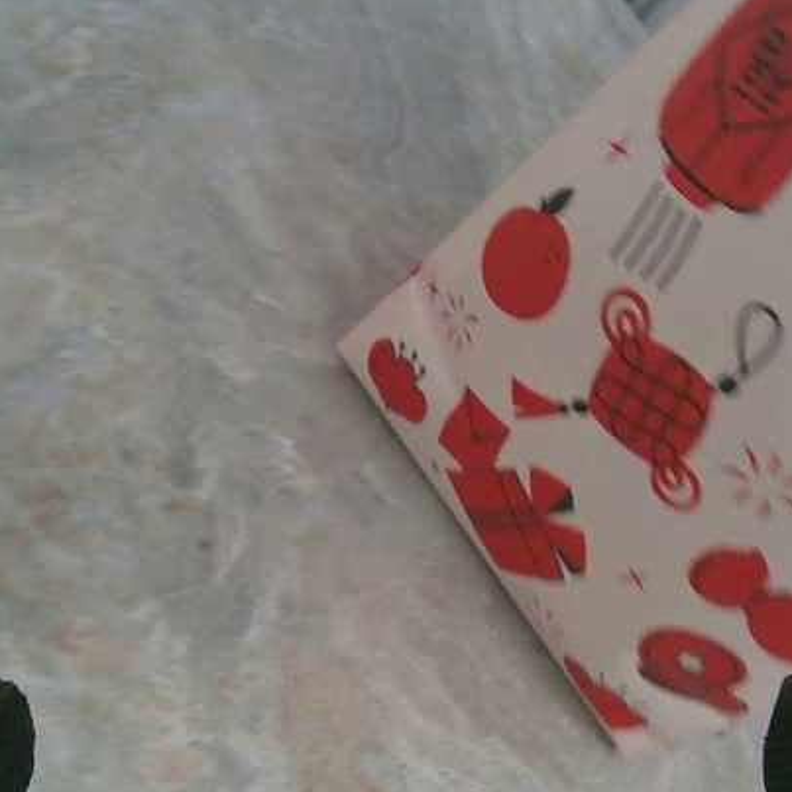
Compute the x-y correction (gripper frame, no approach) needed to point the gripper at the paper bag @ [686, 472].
right 8.7cm, down 3.8cm

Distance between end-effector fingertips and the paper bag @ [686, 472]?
16.4cm

